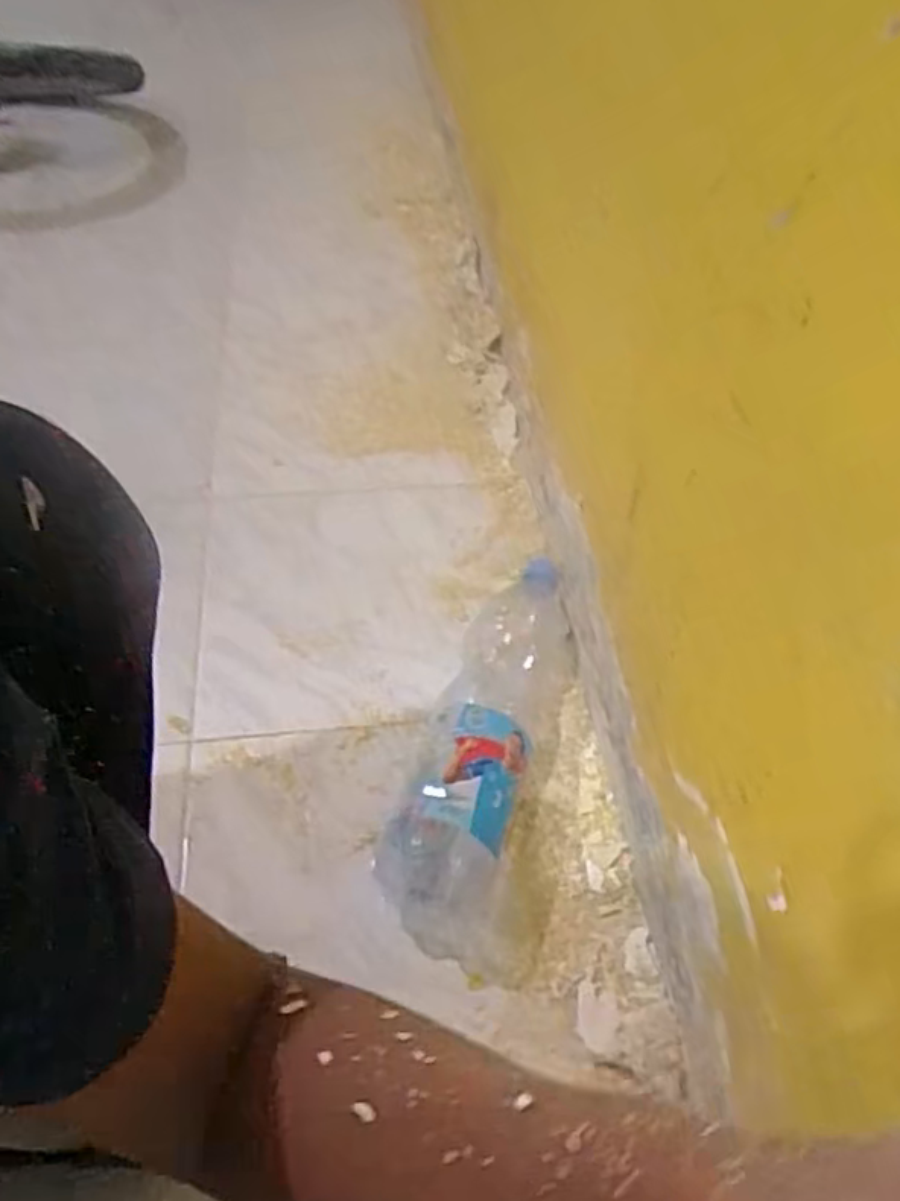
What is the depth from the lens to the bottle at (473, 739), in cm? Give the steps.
Opposite edges: (549, 559), (419, 950)
Physical span across the view ≈ 33.8 cm
Span in pixels = √((549 - 419)² + (950 - 559)²) = 412 px
Focal length ≈ 930 px
Depth = focal length · physical span / span in pixels = 930 · 33.8 / 412 = 76.3 cm
